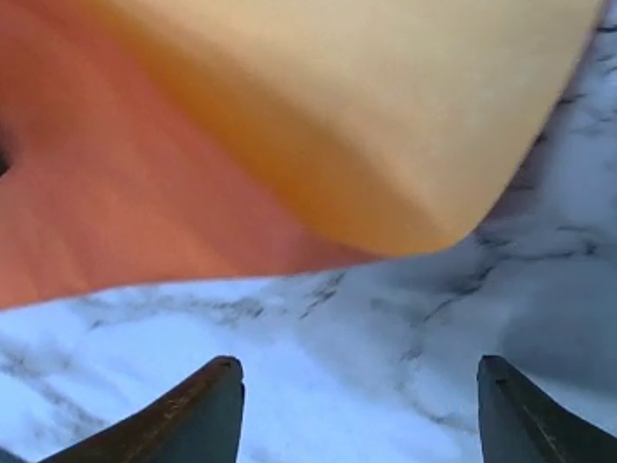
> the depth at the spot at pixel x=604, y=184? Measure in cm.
11.3
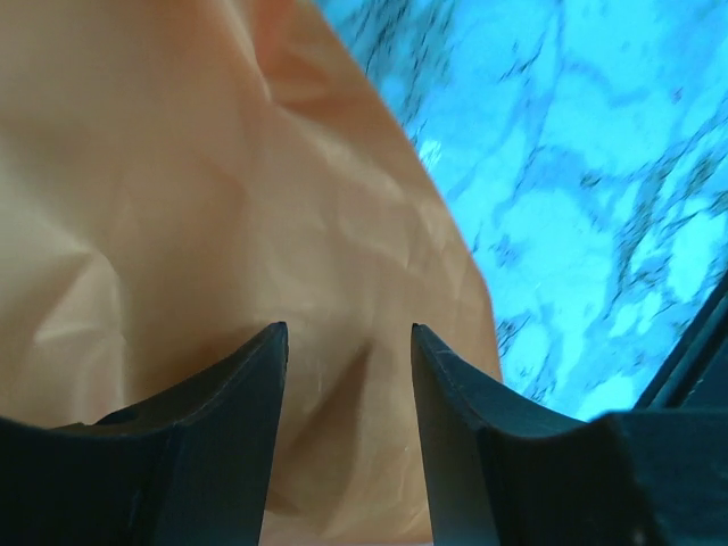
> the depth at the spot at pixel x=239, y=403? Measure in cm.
9.4
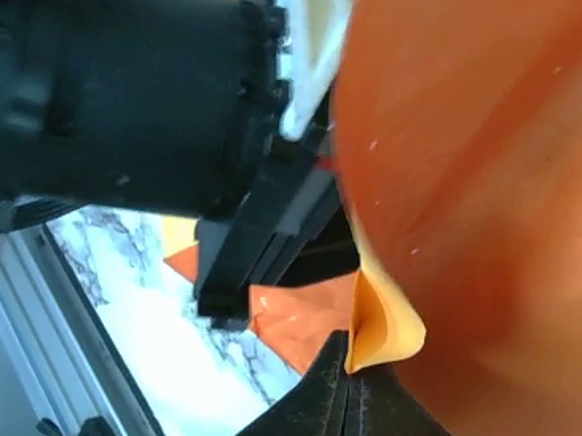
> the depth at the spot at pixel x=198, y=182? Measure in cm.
14.5
